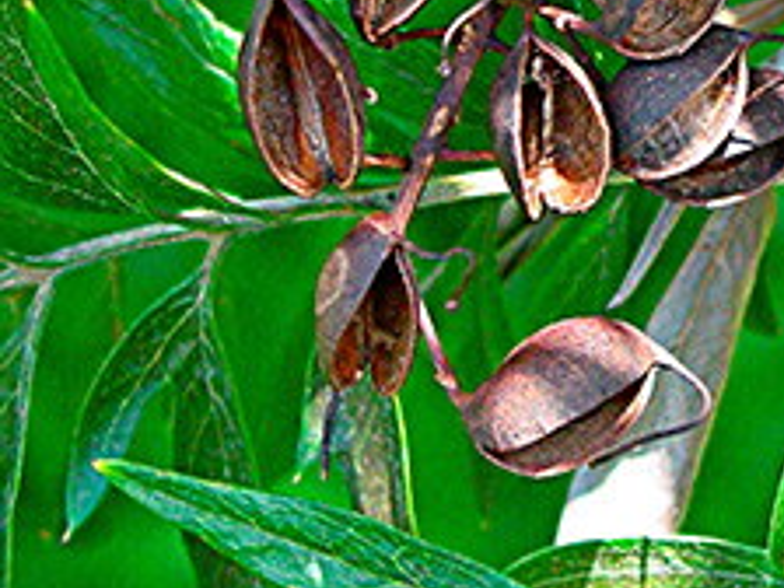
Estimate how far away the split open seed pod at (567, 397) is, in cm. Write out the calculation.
Edges: (477, 451), (694, 373)
Physical span ≈ 1.8 cm
Span in the image = √((694 - 477)² + (451 - 373)²) = 231 px
Focal length ≈ 5720 px
Depth = focal length × physical span / span in the image = 5720 × 1.8 / 231 = 44.6 cm
